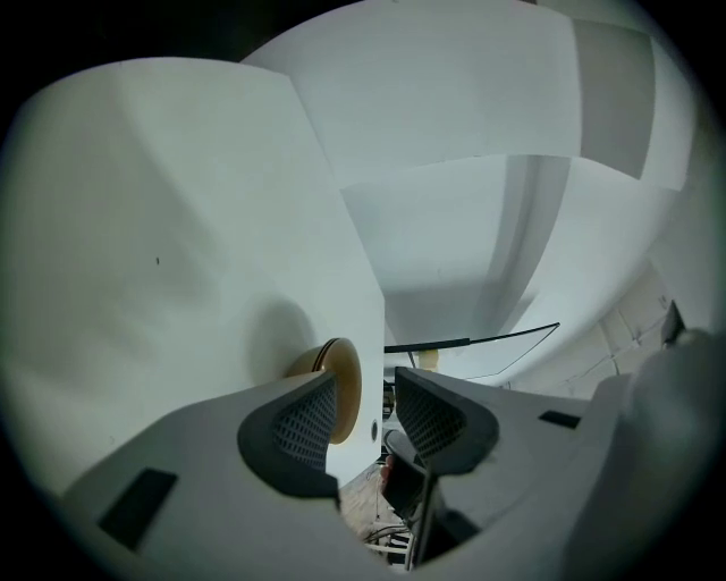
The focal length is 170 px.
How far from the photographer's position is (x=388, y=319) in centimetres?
121.7

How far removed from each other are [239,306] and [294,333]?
3.20 inches

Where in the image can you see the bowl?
(344, 393)

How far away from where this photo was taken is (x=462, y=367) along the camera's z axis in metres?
1.116

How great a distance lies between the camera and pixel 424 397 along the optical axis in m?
0.069

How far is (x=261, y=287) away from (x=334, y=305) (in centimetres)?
16.3

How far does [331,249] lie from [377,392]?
459 mm

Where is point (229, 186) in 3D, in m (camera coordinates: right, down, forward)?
(-0.130, -0.099, 0.124)

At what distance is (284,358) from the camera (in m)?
0.178

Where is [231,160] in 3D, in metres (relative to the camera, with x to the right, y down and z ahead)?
(-0.134, -0.130, 0.121)

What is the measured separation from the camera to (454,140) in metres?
0.278

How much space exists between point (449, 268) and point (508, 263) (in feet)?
1.056

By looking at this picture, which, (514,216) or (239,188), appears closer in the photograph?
(239,188)

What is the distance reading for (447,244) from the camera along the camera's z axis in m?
0.688

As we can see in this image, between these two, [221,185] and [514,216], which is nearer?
[221,185]

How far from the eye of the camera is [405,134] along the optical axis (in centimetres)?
28.5

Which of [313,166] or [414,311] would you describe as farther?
[414,311]

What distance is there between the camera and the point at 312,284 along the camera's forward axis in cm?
25.4
